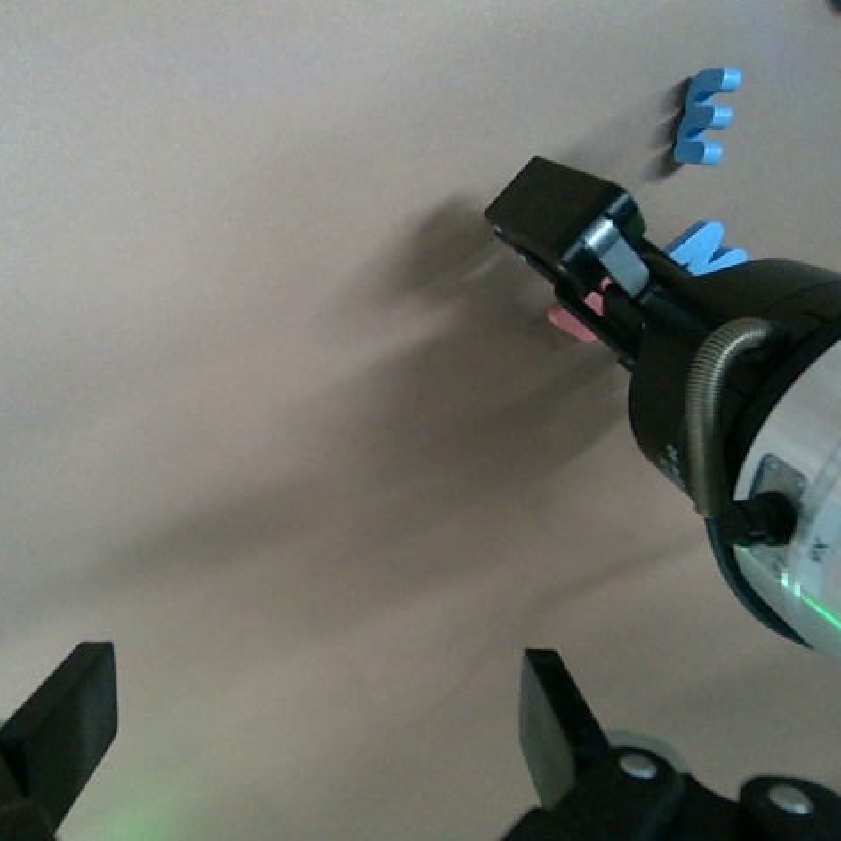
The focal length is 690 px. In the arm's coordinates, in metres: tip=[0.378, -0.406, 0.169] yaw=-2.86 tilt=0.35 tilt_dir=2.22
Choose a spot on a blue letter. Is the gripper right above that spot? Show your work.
Blue letter: at (696, 148)
Spot straight below the gripper: (290, 403)
Offset right in the picture ~ 0.174 m
Offset up in the picture ~ 0.110 m
Picture right, in the arm's axes = (cos(yaw), sin(yaw)) = (cos(-2.86), sin(-2.86)) = (-0.961, -0.278)
Picture up, in the arm's axes = (-sin(yaw), cos(yaw)) = (0.278, -0.961)
Move = offset right * picture right + offset up * picture up = 0.174 * (-0.961, -0.278) + 0.110 * (0.278, -0.961) = (-0.137, -0.154) m
New position = tip + move = (0.378, -0.406) + (-0.137, -0.154) = (0.241, -0.560) m
Distance to move = sqrt((-0.137)**2 + (-0.154)**2) = 0.206 m
Lined up (within 0.02 m)? 0.206 >= 0.02, so no
